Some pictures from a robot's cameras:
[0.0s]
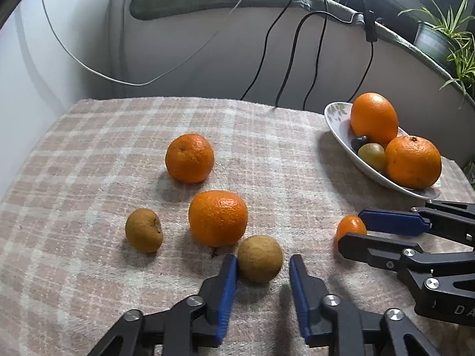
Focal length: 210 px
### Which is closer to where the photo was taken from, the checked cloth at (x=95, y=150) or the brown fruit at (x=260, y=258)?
the brown fruit

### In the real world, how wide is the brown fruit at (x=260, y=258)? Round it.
1 in

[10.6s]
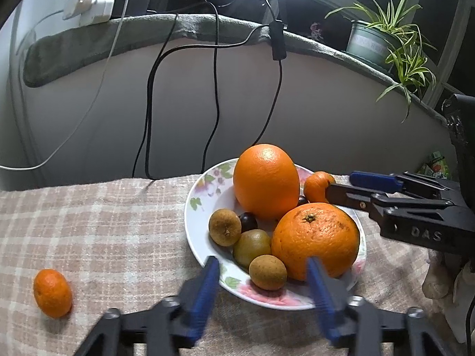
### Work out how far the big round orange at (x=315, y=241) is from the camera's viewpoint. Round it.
6 in

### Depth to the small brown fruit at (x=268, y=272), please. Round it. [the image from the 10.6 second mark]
6 in

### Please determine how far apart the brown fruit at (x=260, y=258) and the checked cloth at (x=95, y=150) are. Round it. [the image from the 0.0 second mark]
8 in

